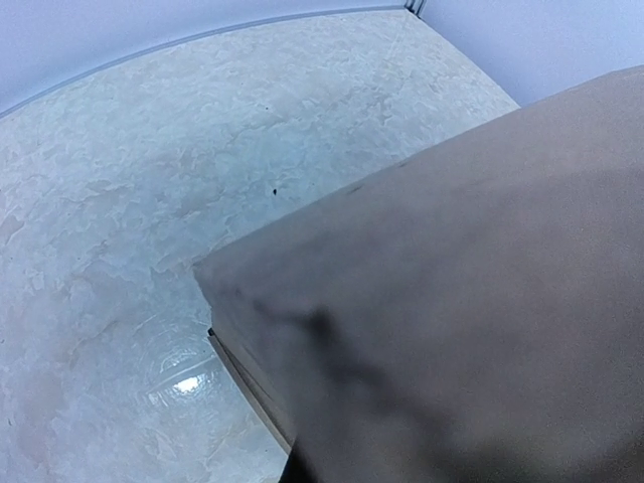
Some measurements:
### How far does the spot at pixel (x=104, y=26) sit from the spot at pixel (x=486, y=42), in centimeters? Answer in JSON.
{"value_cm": 70.0}

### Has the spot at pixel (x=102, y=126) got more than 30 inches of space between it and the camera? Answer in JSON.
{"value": false}

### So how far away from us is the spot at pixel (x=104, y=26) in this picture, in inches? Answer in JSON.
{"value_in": 14.1}

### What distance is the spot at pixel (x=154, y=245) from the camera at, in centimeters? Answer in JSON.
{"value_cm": 29.6}

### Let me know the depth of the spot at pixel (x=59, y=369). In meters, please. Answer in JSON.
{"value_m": 0.225}

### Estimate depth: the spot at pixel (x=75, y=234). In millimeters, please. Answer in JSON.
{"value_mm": 280}

